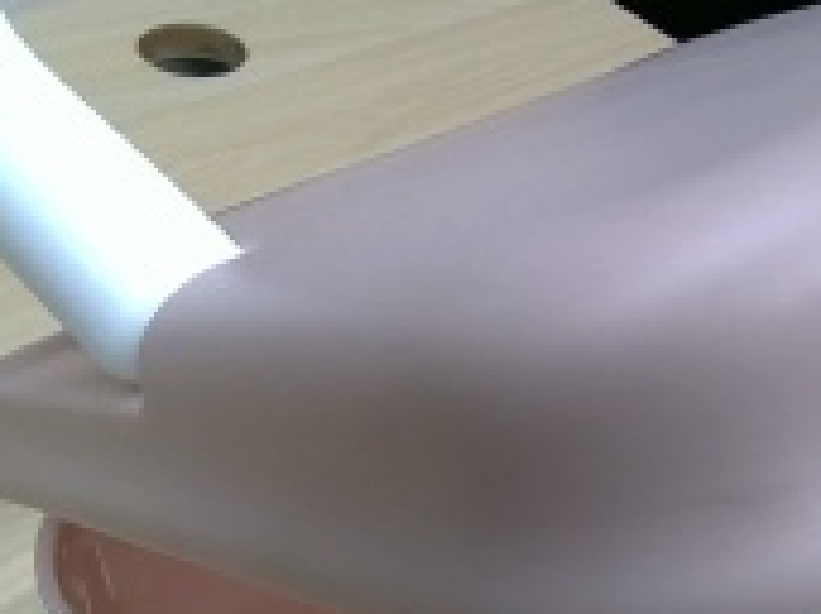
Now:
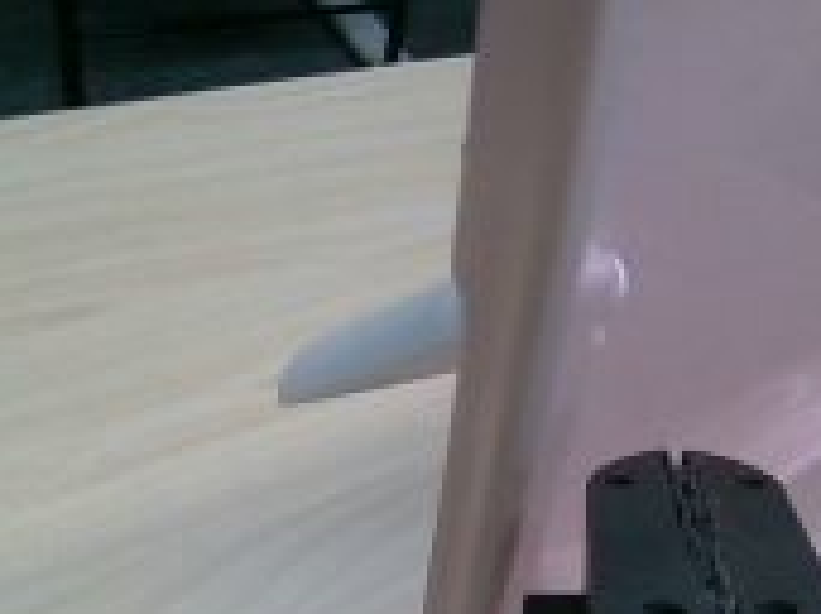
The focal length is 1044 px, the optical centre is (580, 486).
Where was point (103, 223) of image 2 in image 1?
out of view
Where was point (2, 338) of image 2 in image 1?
out of view
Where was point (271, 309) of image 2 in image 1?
out of view
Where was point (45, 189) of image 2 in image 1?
out of view
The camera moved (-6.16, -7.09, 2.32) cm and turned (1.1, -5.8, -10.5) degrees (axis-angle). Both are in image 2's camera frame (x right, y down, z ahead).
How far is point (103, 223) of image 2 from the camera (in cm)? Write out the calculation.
Same point in image 1: out of view, so can't triangulate
Depth ~ 39.6 cm
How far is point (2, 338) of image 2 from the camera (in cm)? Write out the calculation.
Same point in image 1: out of view, so can't triangulate
Depth ~ 35.0 cm
